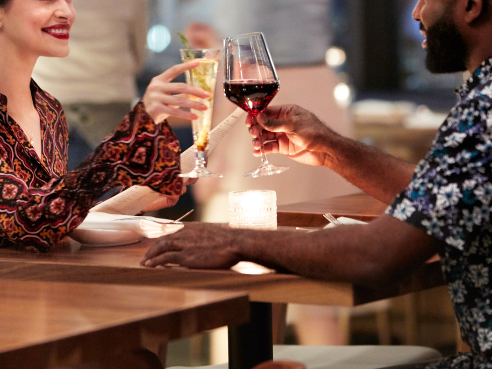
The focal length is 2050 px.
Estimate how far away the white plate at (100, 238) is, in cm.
373.0
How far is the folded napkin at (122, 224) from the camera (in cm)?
383.6
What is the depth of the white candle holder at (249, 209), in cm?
375.8
